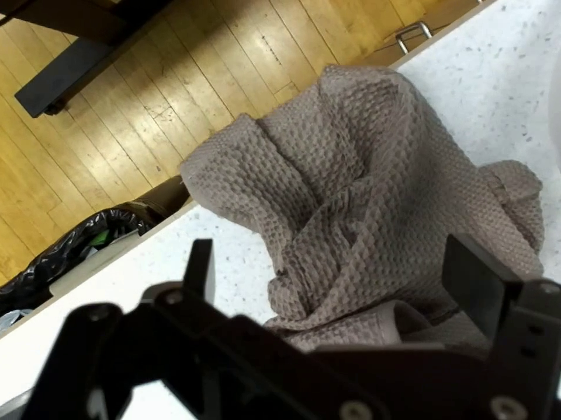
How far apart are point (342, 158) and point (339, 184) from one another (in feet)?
0.049

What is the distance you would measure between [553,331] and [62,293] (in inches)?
11.22

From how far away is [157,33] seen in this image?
100.3 cm

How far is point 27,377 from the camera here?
0.979ft

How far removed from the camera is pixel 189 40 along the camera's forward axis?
1004 mm

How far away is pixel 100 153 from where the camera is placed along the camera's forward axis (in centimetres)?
107.8

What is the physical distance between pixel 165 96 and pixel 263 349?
3.396 ft

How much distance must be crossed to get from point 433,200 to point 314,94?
89 mm

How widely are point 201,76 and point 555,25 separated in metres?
0.875

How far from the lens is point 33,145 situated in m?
1.081

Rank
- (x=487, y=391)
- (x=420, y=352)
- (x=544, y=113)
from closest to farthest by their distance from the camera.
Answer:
(x=487, y=391)
(x=420, y=352)
(x=544, y=113)

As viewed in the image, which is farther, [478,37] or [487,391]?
[478,37]

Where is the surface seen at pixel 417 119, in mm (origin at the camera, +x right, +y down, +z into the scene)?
(70, -47, 228)

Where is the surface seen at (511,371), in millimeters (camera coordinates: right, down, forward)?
(43, 30, 84)

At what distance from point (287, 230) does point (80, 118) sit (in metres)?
1.000

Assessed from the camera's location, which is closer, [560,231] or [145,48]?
[560,231]

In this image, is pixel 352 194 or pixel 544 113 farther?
pixel 544 113

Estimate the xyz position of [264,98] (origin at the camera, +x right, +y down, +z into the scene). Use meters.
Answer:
(-0.040, -0.267, 1.028)

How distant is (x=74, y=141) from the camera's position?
1.075 m

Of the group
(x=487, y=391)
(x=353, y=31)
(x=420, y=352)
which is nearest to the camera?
(x=487, y=391)

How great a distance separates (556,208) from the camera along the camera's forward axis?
11.09 inches

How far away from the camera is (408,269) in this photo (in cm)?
22.6

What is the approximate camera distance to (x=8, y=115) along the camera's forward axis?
3.493 ft
